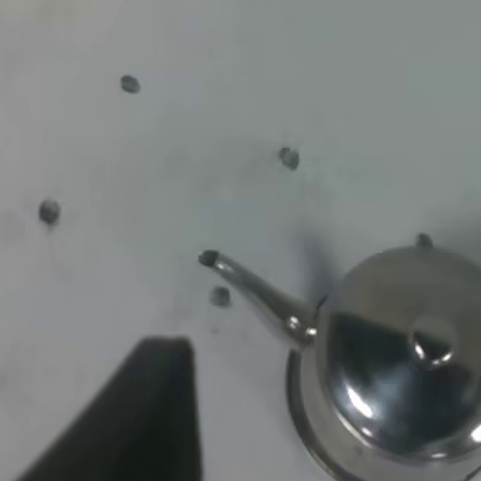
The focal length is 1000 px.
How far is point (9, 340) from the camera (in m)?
0.432
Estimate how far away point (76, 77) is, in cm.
47.8
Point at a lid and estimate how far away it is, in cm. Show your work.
Location: (414, 325)
Edge pixels: (400, 454), (424, 248)
Size in pixels = √((424 − 400)² + (454 − 248)²) = 207 px
Physical size ≈ 7.0 cm
Distance = focal length × physical size / size in pixels = 1000 × 7.0 / 207 = 33.8 cm
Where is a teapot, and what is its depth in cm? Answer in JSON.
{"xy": [396, 360], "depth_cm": 33.2}
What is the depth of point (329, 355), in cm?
33.5
